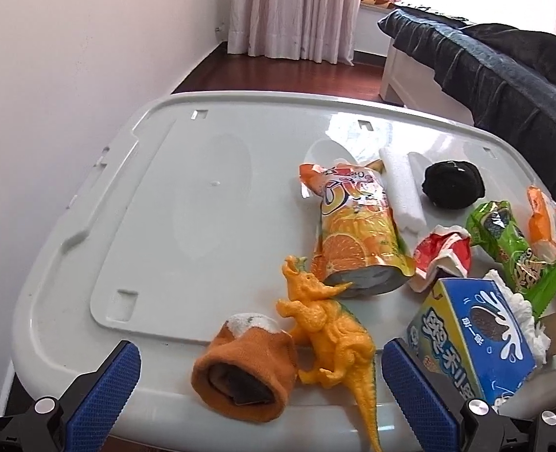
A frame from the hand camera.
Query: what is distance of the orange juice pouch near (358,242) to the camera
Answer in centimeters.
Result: 19.1 centimeters
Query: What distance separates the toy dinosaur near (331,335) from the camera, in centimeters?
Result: 15.5 centimeters
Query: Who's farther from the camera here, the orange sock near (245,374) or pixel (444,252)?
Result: Pixel (444,252)
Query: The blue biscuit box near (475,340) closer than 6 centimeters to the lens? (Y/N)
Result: N
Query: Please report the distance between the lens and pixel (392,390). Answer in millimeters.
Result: 93 millimeters
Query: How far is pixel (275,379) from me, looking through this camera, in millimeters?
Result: 124 millimeters
